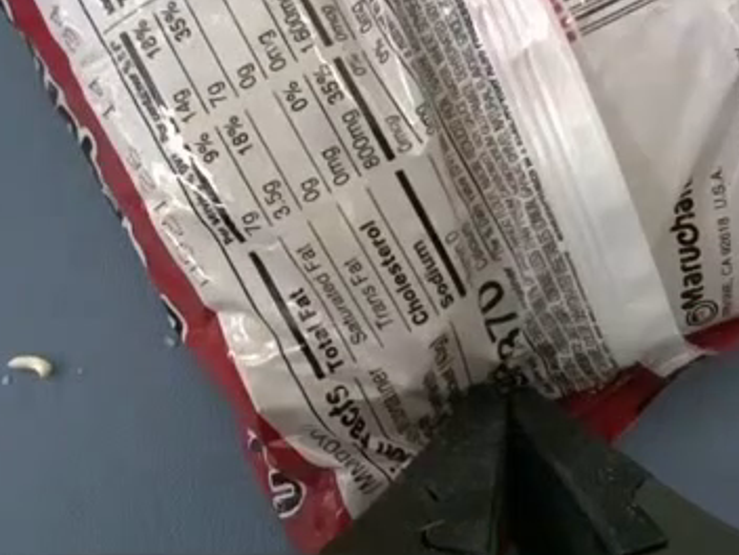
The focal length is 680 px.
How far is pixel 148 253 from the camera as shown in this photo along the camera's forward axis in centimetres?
9.4

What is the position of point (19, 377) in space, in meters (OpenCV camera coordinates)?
(-0.050, 0.015, 0.104)

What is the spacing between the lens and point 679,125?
0.084 metres

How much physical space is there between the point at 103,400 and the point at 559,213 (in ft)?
0.229

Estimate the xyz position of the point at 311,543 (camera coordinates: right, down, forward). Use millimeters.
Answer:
(-7, 35, 90)

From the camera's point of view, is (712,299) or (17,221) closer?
(712,299)

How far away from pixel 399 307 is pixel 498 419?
21 mm

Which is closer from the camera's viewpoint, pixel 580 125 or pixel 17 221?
pixel 580 125

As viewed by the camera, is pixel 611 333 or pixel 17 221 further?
pixel 17 221

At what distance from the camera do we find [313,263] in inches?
3.30

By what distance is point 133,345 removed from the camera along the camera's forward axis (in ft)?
0.343

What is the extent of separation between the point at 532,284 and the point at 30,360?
7.3cm

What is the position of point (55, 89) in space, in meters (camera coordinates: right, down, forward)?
(-0.041, -0.025, 0.095)

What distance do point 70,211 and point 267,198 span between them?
0.045 meters

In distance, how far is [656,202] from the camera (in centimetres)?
8.5

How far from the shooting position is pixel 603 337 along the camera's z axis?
0.087 m

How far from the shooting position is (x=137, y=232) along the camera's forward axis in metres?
0.093

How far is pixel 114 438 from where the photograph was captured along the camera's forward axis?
0.329 ft

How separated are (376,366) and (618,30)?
52 mm

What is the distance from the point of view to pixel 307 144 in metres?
0.083

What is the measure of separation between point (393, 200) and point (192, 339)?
1.29 inches
